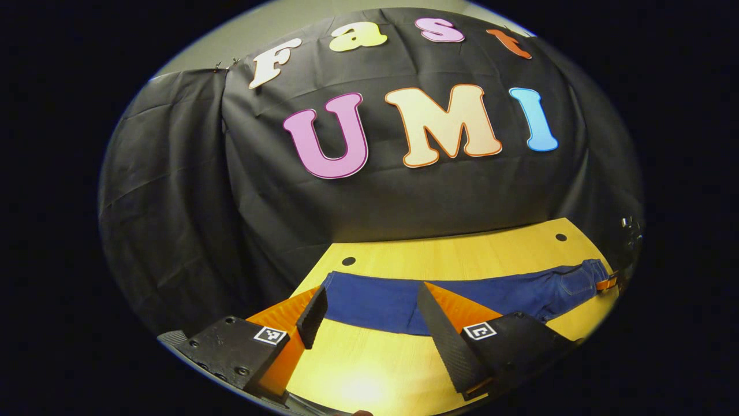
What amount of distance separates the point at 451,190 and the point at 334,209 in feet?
1.422

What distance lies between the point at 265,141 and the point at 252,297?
0.831 meters

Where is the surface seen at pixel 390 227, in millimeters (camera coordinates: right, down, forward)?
(80, 65, 688)

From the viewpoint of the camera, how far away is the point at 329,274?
0.612 metres

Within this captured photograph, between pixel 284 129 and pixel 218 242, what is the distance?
2.035 ft

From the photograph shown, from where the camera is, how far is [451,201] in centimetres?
58.2

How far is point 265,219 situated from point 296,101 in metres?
0.606

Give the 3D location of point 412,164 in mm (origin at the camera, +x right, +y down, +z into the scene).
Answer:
(136, -172, 555)

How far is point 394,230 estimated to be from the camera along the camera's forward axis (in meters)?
0.689

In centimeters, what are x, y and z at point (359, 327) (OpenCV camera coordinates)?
(-2.3, 31.9, 37.2)

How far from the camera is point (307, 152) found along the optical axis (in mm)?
607

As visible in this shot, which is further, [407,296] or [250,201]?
[250,201]

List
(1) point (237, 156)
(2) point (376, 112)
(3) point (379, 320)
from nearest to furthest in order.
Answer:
(3) point (379, 320) → (2) point (376, 112) → (1) point (237, 156)

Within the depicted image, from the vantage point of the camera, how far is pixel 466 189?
0.550 metres

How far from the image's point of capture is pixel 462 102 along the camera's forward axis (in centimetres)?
43.1

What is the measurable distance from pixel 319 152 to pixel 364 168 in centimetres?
17.4

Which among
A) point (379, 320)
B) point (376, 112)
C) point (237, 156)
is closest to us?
point (379, 320)

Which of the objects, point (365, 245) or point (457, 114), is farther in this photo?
point (365, 245)

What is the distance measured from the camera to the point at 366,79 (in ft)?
1.500

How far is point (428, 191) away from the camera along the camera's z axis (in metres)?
0.584

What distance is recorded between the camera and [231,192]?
0.726 meters

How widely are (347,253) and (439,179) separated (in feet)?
1.550

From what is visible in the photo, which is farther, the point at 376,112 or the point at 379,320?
the point at 376,112
